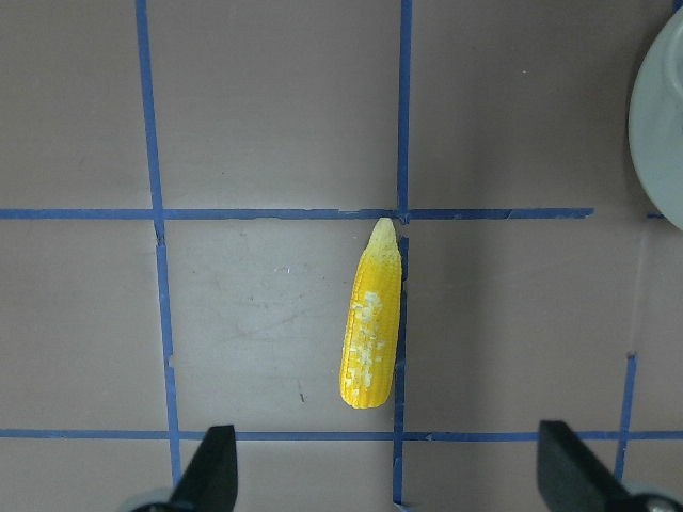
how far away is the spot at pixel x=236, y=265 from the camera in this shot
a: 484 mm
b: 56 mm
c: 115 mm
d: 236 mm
a: 484 mm
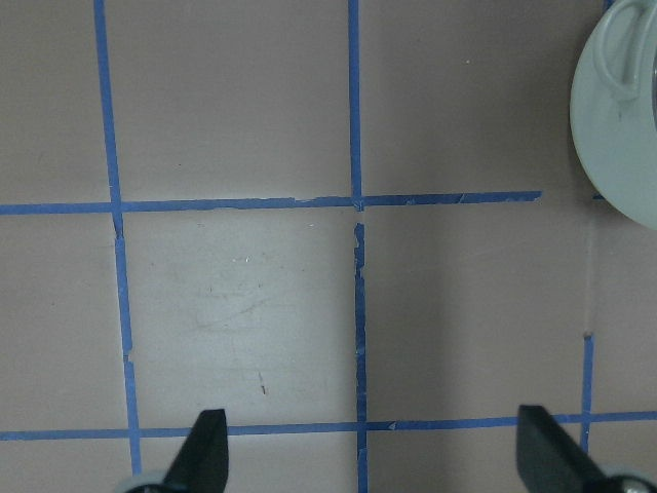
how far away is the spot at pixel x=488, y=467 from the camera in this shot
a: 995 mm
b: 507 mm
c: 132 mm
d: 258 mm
b: 507 mm
